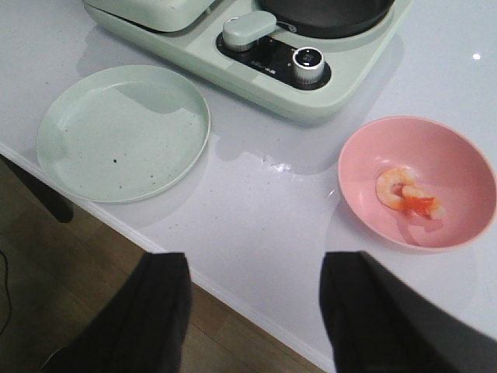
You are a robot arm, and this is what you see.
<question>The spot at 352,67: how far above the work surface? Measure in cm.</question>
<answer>6.0</answer>
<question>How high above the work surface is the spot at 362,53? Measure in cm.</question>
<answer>6.0</answer>
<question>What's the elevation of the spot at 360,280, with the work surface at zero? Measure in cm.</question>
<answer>25.0</answer>
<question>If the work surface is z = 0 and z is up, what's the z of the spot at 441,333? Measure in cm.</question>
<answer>26.8</answer>
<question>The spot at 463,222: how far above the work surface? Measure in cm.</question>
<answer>3.1</answer>
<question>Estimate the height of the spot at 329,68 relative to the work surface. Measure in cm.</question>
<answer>6.3</answer>
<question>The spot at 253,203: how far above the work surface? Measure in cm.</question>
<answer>0.0</answer>
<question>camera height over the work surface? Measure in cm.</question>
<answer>34.7</answer>
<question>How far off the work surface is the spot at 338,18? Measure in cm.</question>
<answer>7.4</answer>
